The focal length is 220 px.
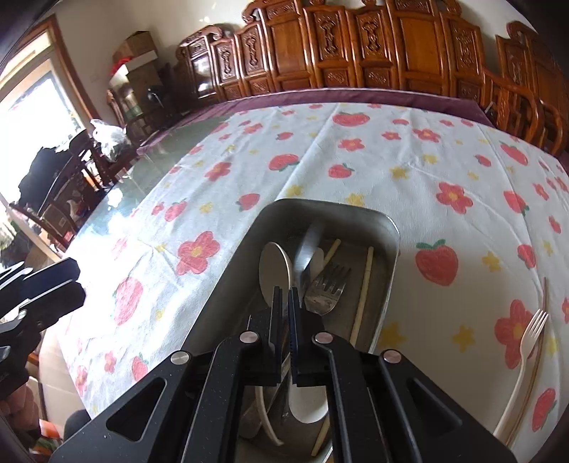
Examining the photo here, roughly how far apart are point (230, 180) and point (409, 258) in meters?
0.294

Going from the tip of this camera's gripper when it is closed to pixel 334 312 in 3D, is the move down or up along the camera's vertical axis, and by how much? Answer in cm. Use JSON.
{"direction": "down", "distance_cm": 2.6}

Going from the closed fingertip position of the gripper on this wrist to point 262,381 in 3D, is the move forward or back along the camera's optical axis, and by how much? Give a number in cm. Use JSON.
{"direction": "back", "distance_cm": 6.3}

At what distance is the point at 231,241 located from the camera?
10.37 inches

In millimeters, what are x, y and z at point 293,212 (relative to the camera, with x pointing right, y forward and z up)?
(9, 206, 26)

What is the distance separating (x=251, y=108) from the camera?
3.161 feet

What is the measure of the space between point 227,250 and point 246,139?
303 mm

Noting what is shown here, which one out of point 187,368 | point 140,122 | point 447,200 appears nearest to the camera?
point 187,368

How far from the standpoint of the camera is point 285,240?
0.225 m

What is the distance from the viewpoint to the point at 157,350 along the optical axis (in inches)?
7.65

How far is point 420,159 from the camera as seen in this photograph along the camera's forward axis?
0.270m

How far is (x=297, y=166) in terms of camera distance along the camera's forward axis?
1.065 ft

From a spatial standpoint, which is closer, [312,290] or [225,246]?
[312,290]

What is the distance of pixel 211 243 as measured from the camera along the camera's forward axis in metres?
0.271

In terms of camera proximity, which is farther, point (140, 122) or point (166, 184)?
point (140, 122)

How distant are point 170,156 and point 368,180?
0.544m

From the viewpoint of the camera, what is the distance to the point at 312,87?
99.0cm

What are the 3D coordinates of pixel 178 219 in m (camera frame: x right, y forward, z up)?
(-0.170, 0.326, 0.034)

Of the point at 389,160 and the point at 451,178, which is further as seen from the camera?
the point at 389,160

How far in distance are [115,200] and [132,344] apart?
0.501 m

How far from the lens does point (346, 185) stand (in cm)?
27.2

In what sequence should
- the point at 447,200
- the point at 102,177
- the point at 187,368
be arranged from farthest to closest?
the point at 102,177
the point at 447,200
the point at 187,368

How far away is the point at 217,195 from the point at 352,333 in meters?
0.280

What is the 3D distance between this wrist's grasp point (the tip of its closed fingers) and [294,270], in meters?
0.043

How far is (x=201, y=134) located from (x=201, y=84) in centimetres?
115.6

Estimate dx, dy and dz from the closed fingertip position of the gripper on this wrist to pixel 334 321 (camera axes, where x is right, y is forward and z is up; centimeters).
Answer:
(4.2, 4.4, -3.2)

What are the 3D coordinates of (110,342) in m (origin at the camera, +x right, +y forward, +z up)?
(-0.246, 0.214, -0.145)
